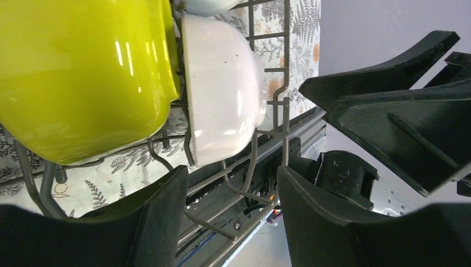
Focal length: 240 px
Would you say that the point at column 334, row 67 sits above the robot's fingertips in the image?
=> yes
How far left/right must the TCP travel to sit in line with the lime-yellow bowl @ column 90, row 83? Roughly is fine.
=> left 5 centimetres
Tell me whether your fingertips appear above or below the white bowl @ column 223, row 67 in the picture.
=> below
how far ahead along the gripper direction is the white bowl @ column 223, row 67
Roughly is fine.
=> approximately 4 centimetres
